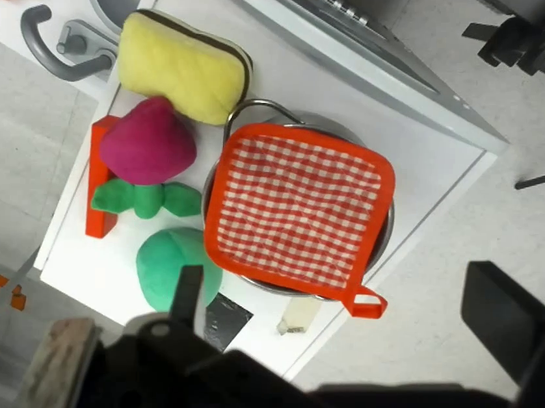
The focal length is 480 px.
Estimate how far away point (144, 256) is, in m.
0.351
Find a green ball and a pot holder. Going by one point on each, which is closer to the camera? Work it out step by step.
Green ball: pixel (167, 256), depth ≈ 34.5 cm
Pot holder: pixel (300, 208), depth ≈ 30.4 cm
Compare the depths: 30.4 < 34.5
Answer: pot holder
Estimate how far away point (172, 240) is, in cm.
35.2
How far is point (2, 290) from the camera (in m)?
1.226
